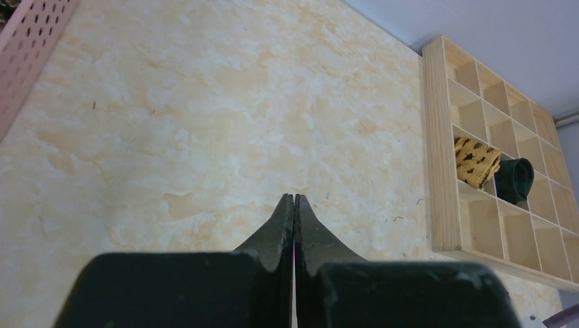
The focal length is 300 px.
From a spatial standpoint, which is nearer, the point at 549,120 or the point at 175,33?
the point at 175,33

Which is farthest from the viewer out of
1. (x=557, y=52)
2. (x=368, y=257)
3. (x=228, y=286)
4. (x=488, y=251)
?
(x=557, y=52)

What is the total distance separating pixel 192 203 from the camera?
31.5cm

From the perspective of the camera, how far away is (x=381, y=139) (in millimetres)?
493

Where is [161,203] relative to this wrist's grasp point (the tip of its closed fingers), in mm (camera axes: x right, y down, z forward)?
(-136, 21, 151)

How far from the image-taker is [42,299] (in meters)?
0.236

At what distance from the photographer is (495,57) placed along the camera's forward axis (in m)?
0.658

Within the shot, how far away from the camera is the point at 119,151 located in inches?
11.67

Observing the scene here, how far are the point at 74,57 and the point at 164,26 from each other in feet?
0.357

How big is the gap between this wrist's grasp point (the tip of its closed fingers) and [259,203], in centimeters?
20.9

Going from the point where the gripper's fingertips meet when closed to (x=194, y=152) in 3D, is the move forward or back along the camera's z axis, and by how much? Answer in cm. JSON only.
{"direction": "forward", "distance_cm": 18.4}

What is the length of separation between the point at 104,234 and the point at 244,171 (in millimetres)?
155

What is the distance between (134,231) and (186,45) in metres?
0.233

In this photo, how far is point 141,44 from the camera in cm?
34.2

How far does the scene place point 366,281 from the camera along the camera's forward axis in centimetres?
3.2

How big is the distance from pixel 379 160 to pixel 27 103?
0.439 meters

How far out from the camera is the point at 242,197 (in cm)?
34.4

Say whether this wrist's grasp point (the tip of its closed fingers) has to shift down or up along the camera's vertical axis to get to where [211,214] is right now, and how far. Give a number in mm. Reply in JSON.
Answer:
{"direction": "down", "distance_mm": 36}

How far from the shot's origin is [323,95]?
45.9 cm

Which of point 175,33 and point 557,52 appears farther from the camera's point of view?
point 557,52

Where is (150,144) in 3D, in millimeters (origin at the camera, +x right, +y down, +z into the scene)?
(-153, -21, 313)

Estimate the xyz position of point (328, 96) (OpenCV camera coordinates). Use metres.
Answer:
(0.053, -0.106, 0.463)

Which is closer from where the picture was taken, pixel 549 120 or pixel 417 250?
pixel 417 250

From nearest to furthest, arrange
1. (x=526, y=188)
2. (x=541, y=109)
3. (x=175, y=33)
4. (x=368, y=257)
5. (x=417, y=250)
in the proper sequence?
(x=175, y=33) < (x=368, y=257) < (x=417, y=250) < (x=526, y=188) < (x=541, y=109)

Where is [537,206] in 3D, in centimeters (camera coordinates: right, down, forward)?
(51.8, 9.1, 62.2)

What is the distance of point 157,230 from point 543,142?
85.0 cm

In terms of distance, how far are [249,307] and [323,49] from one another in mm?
509
